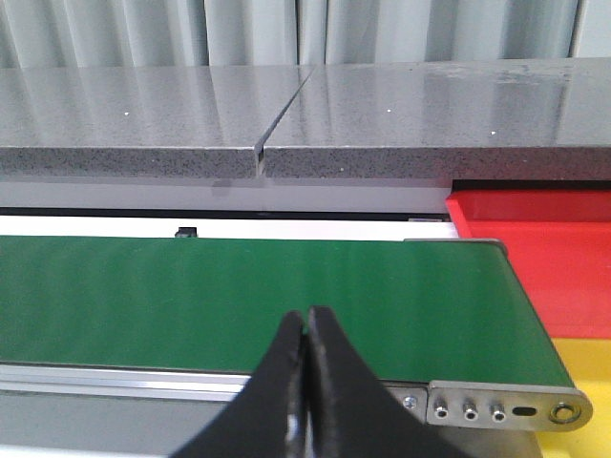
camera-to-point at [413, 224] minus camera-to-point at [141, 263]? 18.8 centimeters
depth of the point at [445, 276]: 33.7 centimeters
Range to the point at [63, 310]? 31.8 centimeters
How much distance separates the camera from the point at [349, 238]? 53.2 centimeters
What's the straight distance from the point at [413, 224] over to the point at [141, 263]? 31.9 centimeters
